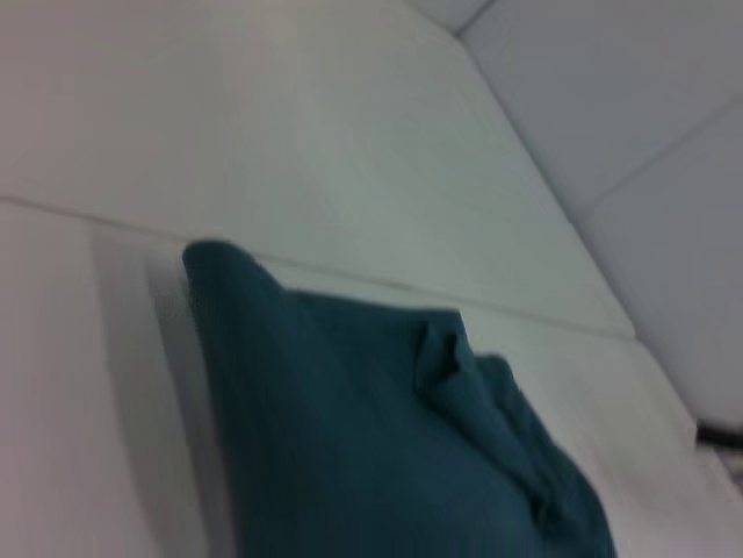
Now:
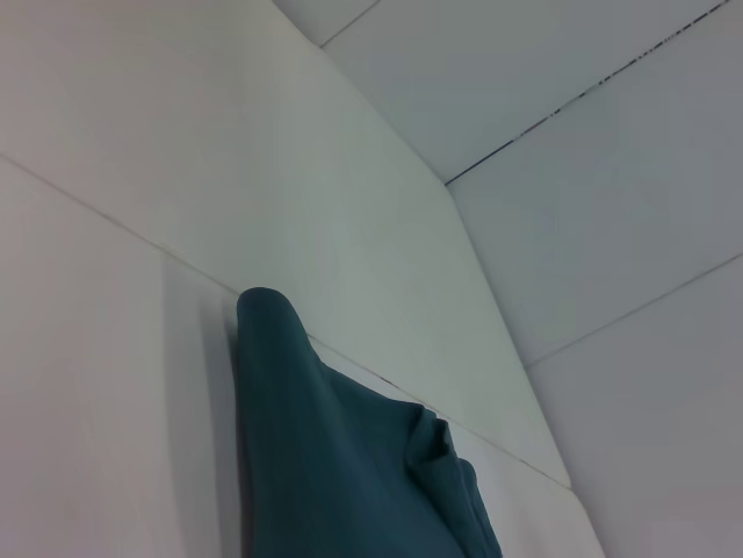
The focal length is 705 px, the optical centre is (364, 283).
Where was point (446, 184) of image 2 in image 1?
[456, 34]
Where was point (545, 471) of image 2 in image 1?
[600, 329]
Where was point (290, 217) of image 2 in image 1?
[252, 129]
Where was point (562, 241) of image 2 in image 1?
[591, 71]
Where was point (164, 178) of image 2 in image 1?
[75, 126]
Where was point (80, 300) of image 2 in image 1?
out of view
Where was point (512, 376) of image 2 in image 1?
[554, 234]
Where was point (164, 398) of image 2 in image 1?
[101, 387]
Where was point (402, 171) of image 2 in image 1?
[396, 33]
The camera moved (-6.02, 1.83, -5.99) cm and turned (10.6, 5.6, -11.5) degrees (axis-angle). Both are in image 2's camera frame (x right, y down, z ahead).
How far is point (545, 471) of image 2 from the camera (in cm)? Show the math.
Same point in image 1: (600, 329)
Lens distortion: small
Without the rotation = (600, 329) rotated by (-10.6, -5.6, 11.5) degrees = (506, 500)
Shift in x = 506 - 545 = -39 px
Pixels from centre = 506 - 364 = 142 px
Depth = (focal length · move right - pixels from centre · move ahead) / shift = (705 · (-6.02) - 142 · (-5.99)) / (-39) = (-4244.1 - (-850.58)) / (-39) = -3393.52 / (-39) = 87.0 cm
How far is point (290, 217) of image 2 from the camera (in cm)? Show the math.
Same point in image 1: (252, 129)
Lens distortion: small
Without the rotation = (252, 129) rotated by (-10.6, -5.6, 11.5) degrees = (204, 234)
Shift in x = 204 - 290 = -86 px
Pixels from centre = 204 - 364 = -160 px
Depth = (focal length · move right - pixels from centre · move ahead) / shift = (705 · (-6.02) - (-160) · (-5.99)) / (-86) = (-4244.1 - 958.4) / (-86) = -5202.5 / (-86) = 60.5 cm
